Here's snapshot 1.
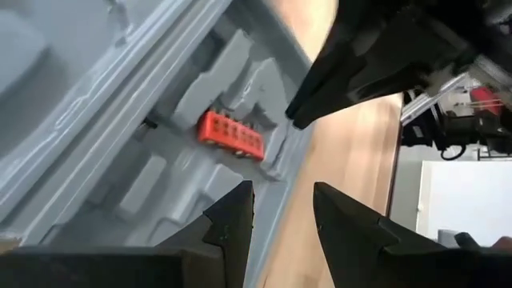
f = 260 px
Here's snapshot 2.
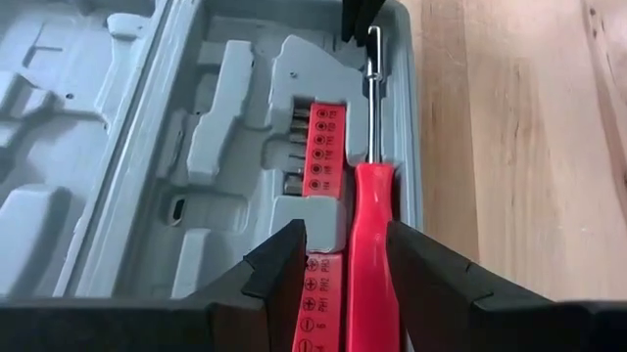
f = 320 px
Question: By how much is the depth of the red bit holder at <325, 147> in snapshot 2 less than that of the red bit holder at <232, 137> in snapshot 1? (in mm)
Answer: 25 mm

